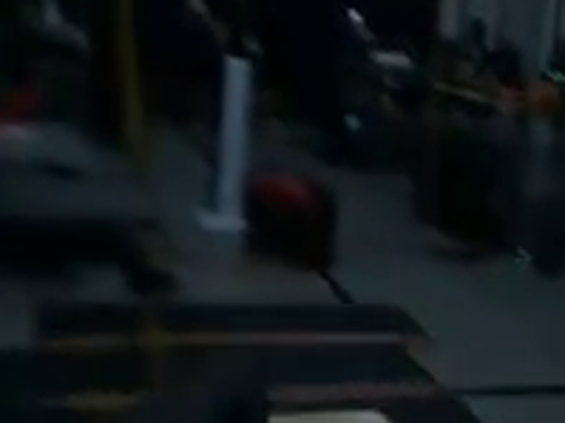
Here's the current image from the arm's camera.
How far does the camera sit from the spot at (x=398, y=123) in meters? Roughly is fine.
5.3 m
Quick one: depth of the spot at (x=498, y=114) in meters? Roughly is fine.
4.9 m
How much farther than the spot at (x=271, y=200) is the spot at (x=268, y=123) from the camera in meters? Roughly is fine.
1.3 m
Between the spot at (x=498, y=114) and the spot at (x=495, y=330), what's the distance in meters? Roughly is fine.
1.7 m
